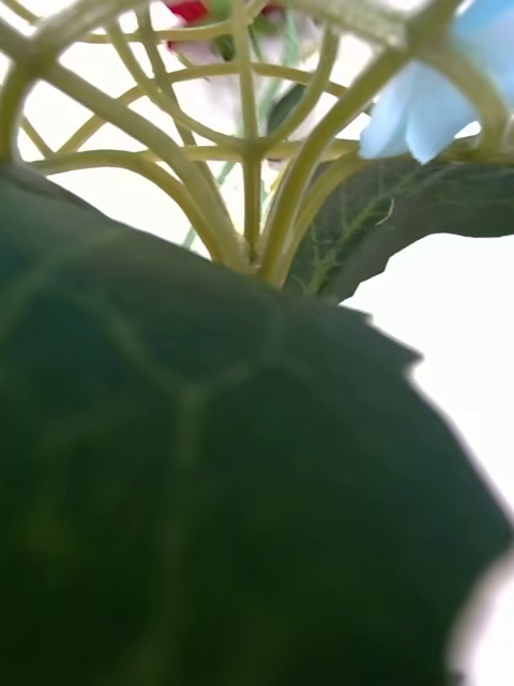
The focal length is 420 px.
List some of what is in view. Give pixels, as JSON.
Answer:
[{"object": "big leaf", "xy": [215, 481]}]

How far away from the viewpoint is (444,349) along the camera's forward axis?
26.1 cm

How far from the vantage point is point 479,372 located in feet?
0.853

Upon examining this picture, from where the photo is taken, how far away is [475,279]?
0.248 meters

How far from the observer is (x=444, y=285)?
0.826 ft

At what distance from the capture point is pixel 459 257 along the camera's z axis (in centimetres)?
24.6

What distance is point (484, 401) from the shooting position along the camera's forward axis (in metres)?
0.264
